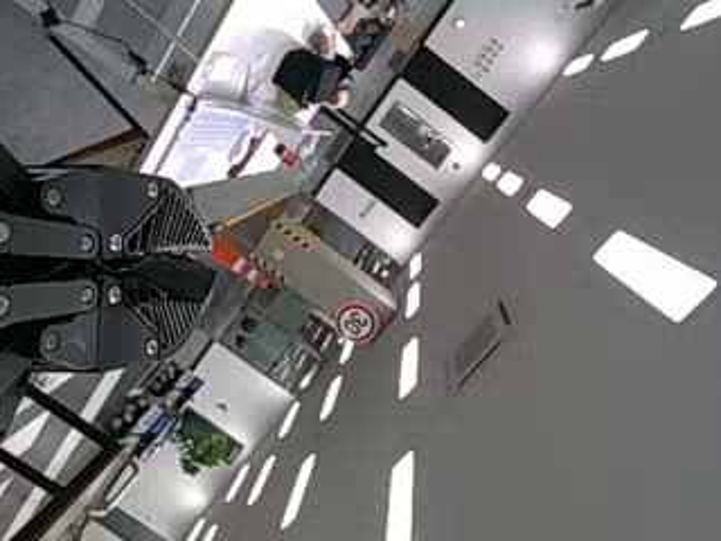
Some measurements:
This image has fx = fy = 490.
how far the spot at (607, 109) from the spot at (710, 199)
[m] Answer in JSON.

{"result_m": 3.19}

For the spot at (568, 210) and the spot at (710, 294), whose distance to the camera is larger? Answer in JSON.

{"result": "spot at (568, 210)"}

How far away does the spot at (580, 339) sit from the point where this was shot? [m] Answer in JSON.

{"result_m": 3.04}

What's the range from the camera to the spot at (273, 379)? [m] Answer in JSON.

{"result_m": 10.53}

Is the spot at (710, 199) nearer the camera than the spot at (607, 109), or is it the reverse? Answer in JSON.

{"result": "spot at (710, 199)"}

